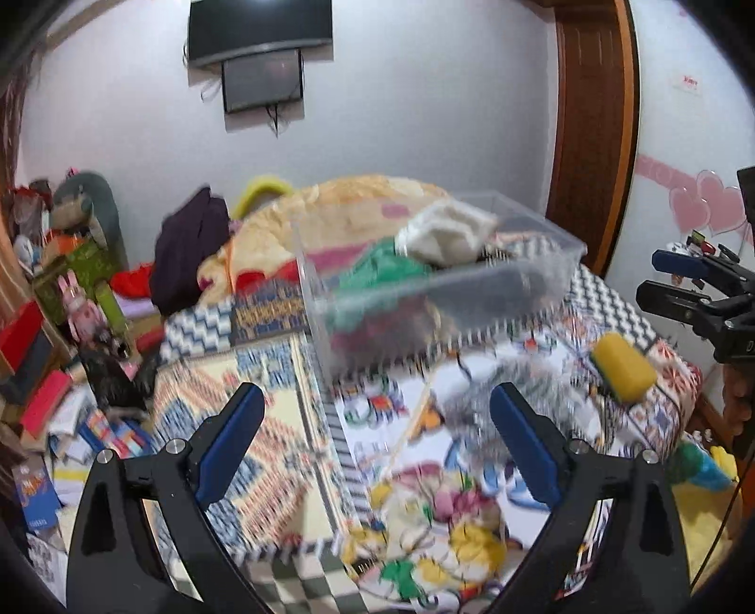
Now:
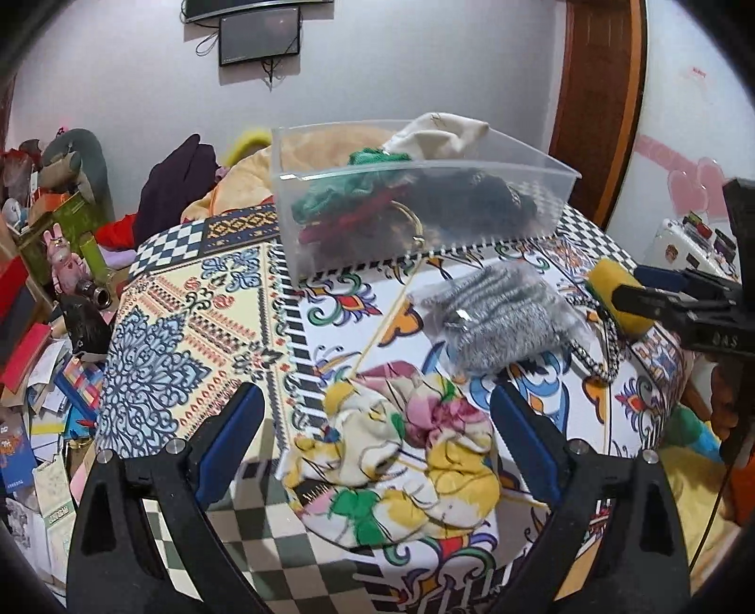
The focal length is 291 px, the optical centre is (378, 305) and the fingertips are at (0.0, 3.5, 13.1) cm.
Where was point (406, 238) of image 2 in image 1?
[427, 336]
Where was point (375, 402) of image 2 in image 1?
[410, 499]
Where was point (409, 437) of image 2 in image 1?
[436, 519]
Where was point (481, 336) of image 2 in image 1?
[493, 434]
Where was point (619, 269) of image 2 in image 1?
[622, 343]
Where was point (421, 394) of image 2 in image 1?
[445, 489]
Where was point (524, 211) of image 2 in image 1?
[534, 292]
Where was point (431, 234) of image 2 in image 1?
[448, 322]
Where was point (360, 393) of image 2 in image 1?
[398, 492]
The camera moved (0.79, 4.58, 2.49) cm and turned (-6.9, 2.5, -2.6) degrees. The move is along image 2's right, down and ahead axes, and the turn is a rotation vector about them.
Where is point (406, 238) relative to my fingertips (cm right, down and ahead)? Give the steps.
In image 1: (427, 336)
Lens distortion: small
With the camera's turn undone = (427, 336) rotated by (6.9, -2.5, 2.6) degrees = (413, 303)
Disparity in y = 303 - 238 = 65 px
Pixels from centre = 303 - 305 = -2 px
Depth = (focal length × move down - pixels from centre × move ahead) / disparity = (291 × 4.58 - (-2) × 2.49) / 65 = (1332.78 - (-4.98)) / 65 = 1337.76 / 65 = 20.6 cm
Right of the camera = (x - centre x) × depth / focal length = (406 - 378) × 20.6 / 291 = 2.0 cm
Down from the camera = (y - centre y) × depth / focal length = (238 - 305) × 20.6 / 291 = -4.7 cm
Offset = (right, down, depth) - fingertips = (2.0, -4.7, 20.6) - (0.0, 3.5, 13.1) = (2.0, -8.2, 7.5) cm
Is that point where the fingertips would close? no
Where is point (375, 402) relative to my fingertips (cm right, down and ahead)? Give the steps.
In image 1: (410, 499)
Lens distortion: too large to triangulate
Depth by eye ≈ 11.3 cm
Right of the camera = (x - centre x) × depth / focal length = (375 - 378) × 11.3 / 291 = -0.1 cm
Down from the camera = (y - centre y) × depth / focal length = (402 - 305) × 11.3 / 291 = 3.8 cm
Offset = (right, down, depth) - fingertips = (-0.1, 3.8, 11.3) - (0.0, 3.5, 13.1) = (-0.1, 0.3, -1.8) cm
Is that point where the fingertips would close? yes
